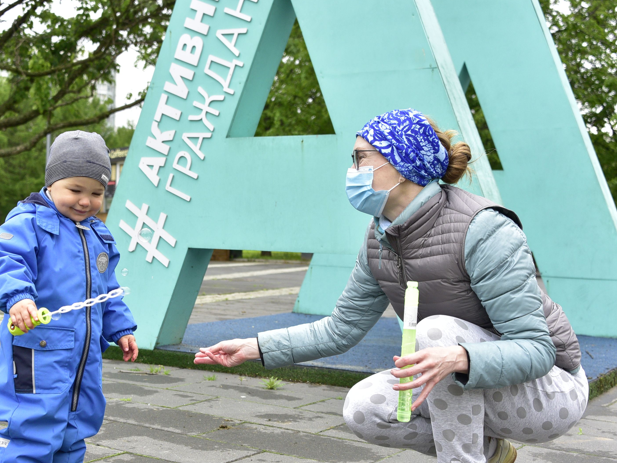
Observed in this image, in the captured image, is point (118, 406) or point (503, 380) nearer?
point (503, 380)

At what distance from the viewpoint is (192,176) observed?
7.08 meters

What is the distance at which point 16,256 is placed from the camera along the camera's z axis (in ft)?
10.3

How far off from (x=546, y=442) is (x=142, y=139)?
4.27 m

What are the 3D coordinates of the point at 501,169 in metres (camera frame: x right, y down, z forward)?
(2.40, -0.77, 10.86)

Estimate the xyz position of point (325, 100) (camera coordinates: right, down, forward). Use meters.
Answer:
(0.13, -1.04, 6.82)

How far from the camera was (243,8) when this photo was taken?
6.94 meters

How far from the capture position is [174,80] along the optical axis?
23.5ft

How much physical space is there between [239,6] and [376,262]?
422 centimetres

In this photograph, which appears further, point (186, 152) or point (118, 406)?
point (186, 152)

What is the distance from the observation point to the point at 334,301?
10.2 meters

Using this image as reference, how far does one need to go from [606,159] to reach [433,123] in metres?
23.5

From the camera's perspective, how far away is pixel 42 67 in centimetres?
1614

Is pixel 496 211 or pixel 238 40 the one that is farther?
pixel 238 40

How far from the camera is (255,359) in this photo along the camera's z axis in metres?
3.54

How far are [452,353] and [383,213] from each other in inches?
27.5

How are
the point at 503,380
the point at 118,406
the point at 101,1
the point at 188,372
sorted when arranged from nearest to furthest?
1. the point at 503,380
2. the point at 118,406
3. the point at 188,372
4. the point at 101,1

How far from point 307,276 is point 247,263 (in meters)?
16.1

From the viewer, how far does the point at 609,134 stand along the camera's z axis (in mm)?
25644

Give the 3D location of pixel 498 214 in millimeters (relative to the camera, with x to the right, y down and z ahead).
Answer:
(662, -58, 3029)

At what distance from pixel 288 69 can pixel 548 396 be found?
18898 millimetres

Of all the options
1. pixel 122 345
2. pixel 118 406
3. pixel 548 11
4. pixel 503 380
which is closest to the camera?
pixel 503 380

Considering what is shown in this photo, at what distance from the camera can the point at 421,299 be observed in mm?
3151
